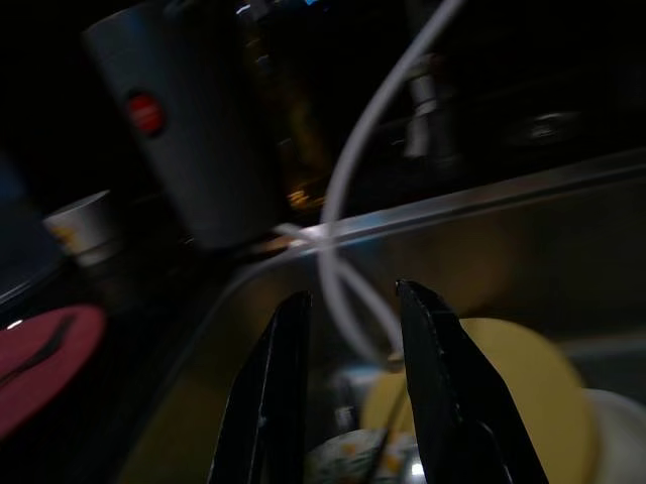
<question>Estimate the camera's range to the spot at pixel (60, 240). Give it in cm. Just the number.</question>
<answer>52.9</answer>
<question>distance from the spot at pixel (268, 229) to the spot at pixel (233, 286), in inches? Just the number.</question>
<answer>2.8</answer>
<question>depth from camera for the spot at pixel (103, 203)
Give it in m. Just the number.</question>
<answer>0.534</answer>
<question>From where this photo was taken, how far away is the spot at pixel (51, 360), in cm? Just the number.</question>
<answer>32.5</answer>
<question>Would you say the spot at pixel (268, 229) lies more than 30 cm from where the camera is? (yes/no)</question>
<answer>Yes.</answer>
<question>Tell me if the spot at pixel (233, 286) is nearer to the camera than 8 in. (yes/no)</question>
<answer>No.</answer>
